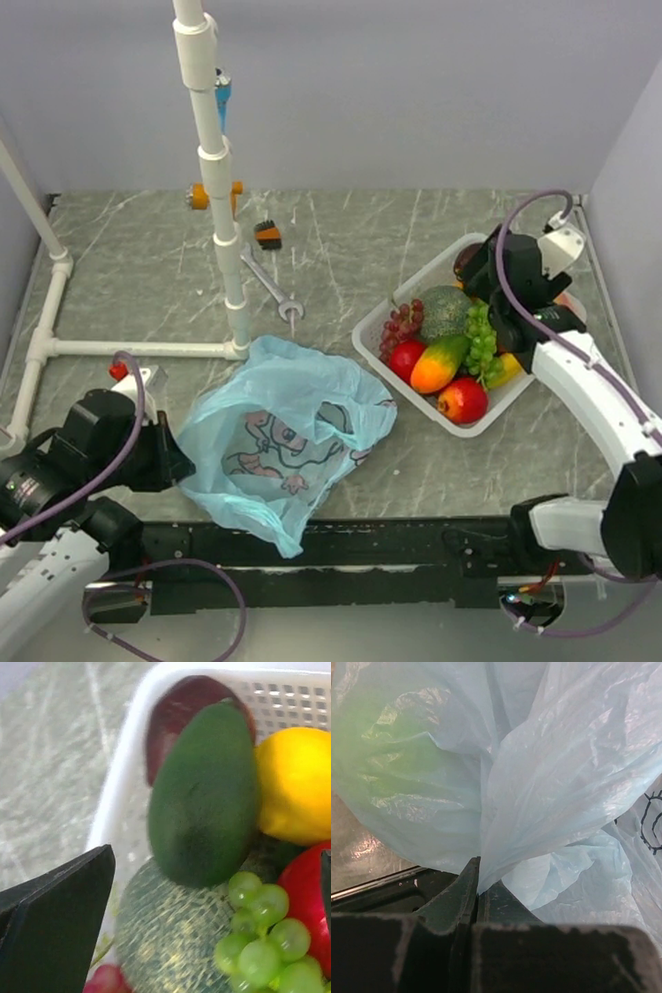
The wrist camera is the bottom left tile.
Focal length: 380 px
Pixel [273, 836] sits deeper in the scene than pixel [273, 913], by 57 mm.
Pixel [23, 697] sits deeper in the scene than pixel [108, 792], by 221 mm.
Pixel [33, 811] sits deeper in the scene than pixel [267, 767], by 249 mm.
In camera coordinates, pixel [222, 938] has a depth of 205 mm.
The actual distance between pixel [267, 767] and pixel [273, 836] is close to 48 mm.
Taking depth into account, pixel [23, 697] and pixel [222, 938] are 415 mm apart.
